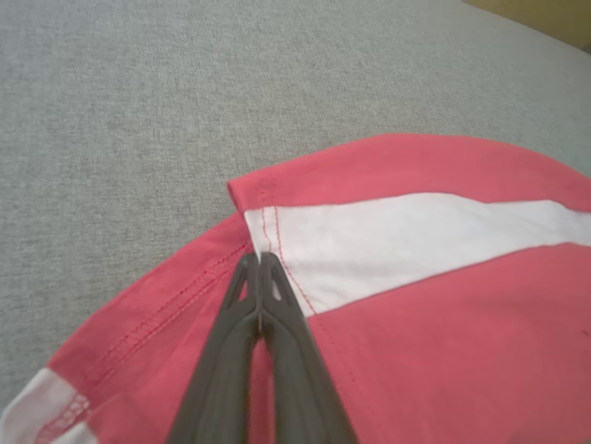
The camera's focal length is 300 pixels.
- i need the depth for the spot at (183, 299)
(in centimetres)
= 10.3
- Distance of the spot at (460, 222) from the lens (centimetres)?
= 15.7
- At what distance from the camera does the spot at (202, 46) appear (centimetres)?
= 16.0
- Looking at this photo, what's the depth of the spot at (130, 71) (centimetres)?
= 13.6
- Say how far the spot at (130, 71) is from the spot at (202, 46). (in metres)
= 0.043
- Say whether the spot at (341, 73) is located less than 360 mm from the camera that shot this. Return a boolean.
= True
